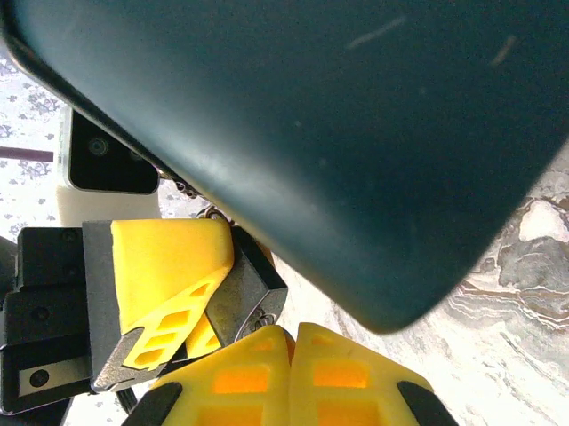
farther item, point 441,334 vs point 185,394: Point 441,334
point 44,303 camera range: 5 inches
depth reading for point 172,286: 3 inches
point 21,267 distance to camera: 5 inches
